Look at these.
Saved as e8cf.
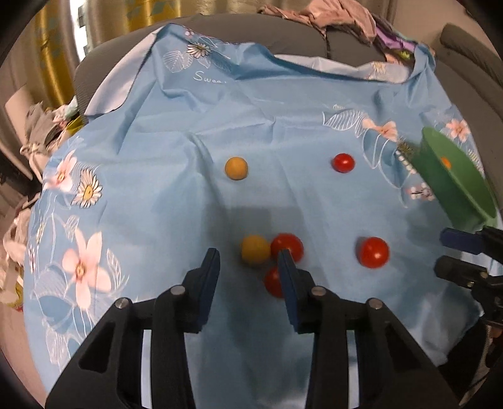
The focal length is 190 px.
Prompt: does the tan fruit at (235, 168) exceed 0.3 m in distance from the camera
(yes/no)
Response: no

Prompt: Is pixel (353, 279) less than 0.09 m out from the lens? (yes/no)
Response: no

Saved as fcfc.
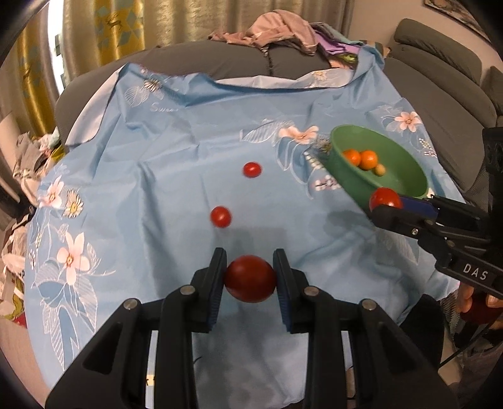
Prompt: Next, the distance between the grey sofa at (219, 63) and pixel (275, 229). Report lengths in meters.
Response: around 0.546 m

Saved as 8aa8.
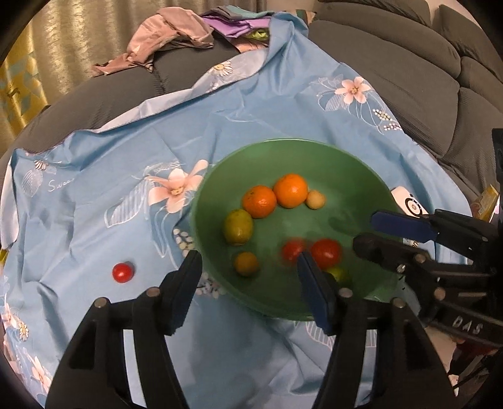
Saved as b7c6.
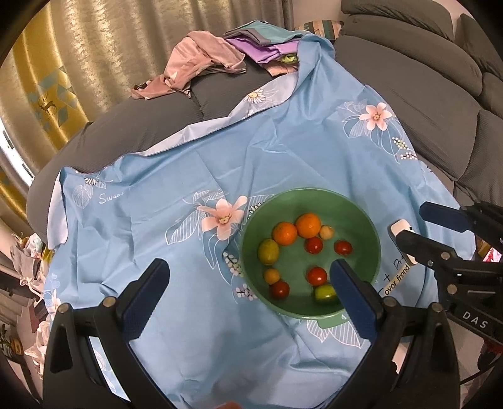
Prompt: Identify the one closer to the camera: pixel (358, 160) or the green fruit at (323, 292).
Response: the green fruit at (323, 292)

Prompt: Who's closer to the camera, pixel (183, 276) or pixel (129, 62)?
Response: pixel (183, 276)

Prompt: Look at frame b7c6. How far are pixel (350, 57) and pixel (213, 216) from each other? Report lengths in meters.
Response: around 0.752 m

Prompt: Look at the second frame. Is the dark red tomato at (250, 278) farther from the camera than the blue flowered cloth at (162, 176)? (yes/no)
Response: no

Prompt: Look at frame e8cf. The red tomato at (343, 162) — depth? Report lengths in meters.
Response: around 0.220 m

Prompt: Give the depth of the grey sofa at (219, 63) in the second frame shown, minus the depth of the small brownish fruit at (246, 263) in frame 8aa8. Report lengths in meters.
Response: 0.289 m

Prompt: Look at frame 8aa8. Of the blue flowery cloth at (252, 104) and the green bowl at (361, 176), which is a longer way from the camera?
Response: the blue flowery cloth

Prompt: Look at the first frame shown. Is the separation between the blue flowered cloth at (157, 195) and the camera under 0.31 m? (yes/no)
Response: yes

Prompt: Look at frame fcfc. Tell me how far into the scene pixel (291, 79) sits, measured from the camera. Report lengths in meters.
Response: around 0.535 m

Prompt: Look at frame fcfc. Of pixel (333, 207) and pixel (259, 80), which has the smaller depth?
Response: pixel (333, 207)

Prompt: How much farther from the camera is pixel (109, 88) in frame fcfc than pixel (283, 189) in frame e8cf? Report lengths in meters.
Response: 0.142 m

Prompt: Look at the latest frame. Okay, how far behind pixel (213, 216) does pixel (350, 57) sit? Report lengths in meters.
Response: around 0.142 m

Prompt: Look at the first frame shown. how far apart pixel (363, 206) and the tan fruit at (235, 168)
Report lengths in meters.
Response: around 0.155 m

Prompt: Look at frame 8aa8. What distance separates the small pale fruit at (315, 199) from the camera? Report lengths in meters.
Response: around 0.240 m

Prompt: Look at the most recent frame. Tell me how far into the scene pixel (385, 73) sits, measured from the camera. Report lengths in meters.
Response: around 0.443 m

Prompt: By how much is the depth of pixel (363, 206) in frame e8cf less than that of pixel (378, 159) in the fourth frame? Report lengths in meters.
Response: 0.232 m

